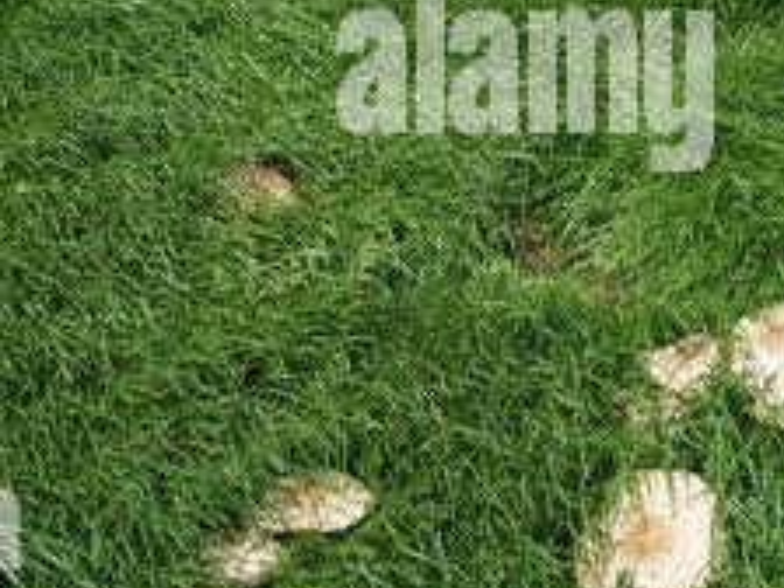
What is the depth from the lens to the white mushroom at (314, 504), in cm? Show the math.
Edges: (258, 509), (375, 502)
Actual size across the line of sight: about 21.9 cm
Apparent size = sqrt((375 - 258)^2 + (509 - 502)^2) = 117 px
Focal length: about 1560 px
Depth = focal length * actual size / apparent size = 1560 * 21.9 / 117 = 292.0 cm
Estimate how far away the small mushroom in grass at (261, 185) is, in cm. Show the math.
Edges: (225, 185), (296, 185)
Actual size across the line of sight: about 17.1 cm
Apparent size = 296 - 225 = 71 px
Depth = focal length * actual size / apparent size = 1560 * 17.1 / 71 = 375.7 cm
